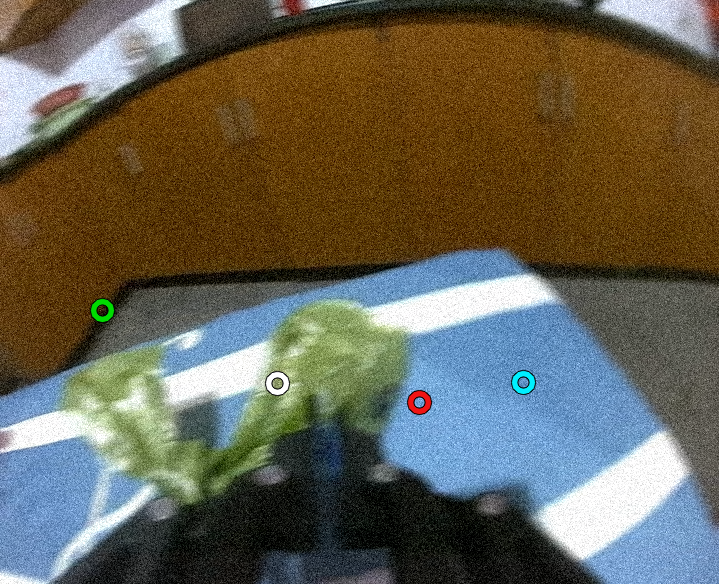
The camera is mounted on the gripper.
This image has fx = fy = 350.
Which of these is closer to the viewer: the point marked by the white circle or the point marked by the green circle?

point marked by the white circle

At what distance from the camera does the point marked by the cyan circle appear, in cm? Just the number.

14.6

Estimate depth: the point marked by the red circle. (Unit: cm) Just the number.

14.9

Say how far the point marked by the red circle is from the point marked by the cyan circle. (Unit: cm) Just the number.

5.1

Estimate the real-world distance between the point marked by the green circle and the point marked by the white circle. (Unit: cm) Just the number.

138.2

